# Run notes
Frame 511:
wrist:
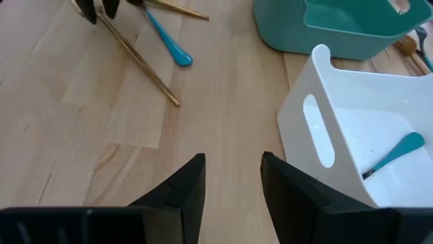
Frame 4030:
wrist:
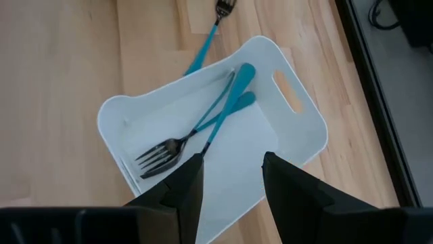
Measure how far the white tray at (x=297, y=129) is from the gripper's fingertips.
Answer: about 178 millimeters
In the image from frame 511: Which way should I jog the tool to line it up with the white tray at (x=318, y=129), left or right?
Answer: right
